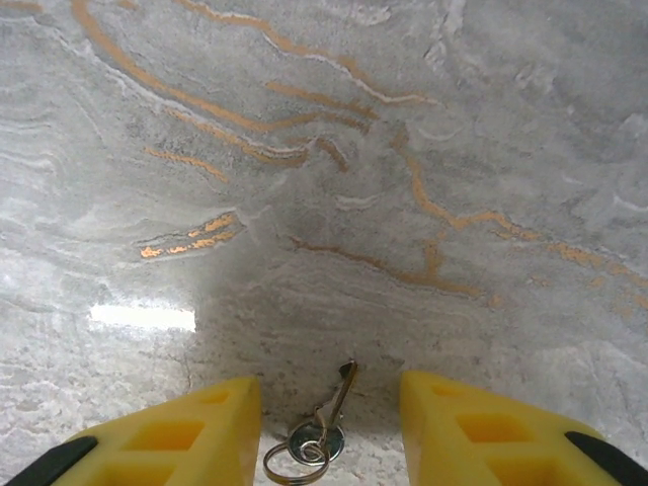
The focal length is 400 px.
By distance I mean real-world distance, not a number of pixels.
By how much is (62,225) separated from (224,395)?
0.051m

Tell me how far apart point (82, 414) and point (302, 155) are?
8.4 centimetres

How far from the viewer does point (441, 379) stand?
0.085 meters

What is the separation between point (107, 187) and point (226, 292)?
3.4cm

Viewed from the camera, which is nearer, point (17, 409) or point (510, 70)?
point (510, 70)

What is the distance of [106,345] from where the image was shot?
0.305 feet

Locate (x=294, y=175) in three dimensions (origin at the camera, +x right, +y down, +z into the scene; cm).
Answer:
(-0.6, -1.4, 8.2)

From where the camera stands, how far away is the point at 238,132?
0.080 metres

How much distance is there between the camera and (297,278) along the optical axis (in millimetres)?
88

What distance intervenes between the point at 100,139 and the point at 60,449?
2.27 inches

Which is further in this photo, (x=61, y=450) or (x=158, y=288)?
(x=158, y=288)

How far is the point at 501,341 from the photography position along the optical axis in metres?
0.090

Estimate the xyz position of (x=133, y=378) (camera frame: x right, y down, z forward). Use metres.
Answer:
(-0.047, 0.033, 0.095)

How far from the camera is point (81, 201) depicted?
0.277 feet

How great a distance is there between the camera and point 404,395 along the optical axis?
0.089m

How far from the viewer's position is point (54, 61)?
0.078 metres

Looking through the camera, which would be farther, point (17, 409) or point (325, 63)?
point (17, 409)

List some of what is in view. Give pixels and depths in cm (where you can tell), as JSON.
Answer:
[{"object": "key", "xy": [344, 391], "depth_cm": 9.4}, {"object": "small silvery ring", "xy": [296, 460]}]
